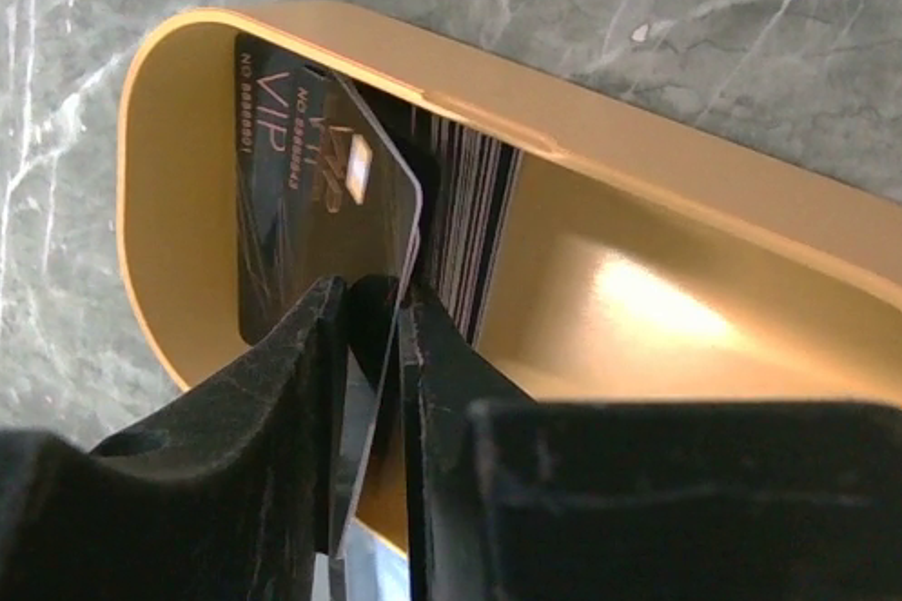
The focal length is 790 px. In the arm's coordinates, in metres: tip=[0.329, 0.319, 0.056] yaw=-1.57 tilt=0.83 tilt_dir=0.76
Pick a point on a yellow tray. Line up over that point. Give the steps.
Yellow tray: at (710, 276)
Where the gripper would land: (447, 262)
Gap right in the image ≈ 0.048 m
Gap up in the image ≈ 0.003 m
Image right, in the arm's axes = (cos(yaw), sin(yaw)) = (cos(-1.57), sin(-1.57)) = (0.001, -1.000)
Image up, in the arm's axes = (-sin(yaw), cos(yaw)) = (1.000, 0.001)
Move = gap right * image right + gap up * image up = 0.048 * (0.001, -1.000) + 0.003 * (1.000, 0.001) = (0.003, -0.048) m
New position = tip + move = (0.329, 0.319) + (0.003, -0.048) = (0.332, 0.271) m
Length of the move = sqrt(0.003^2 + (-0.048)^2) = 0.048 m
Lined up before the move (within 0.02 m)? 0.048 >= 0.02, so no
